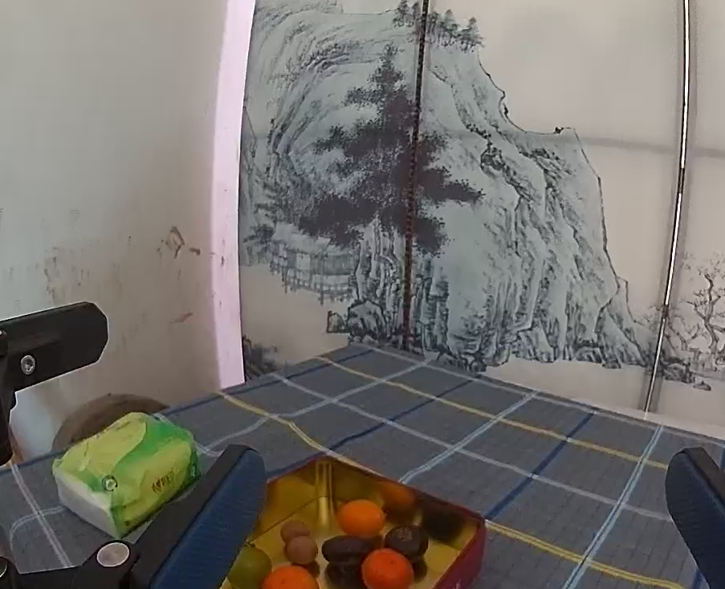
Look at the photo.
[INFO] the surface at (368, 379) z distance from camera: 0.786 m
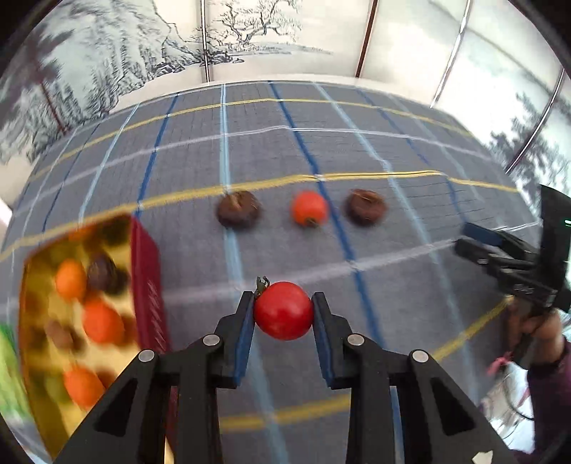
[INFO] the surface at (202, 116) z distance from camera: 0.306 m
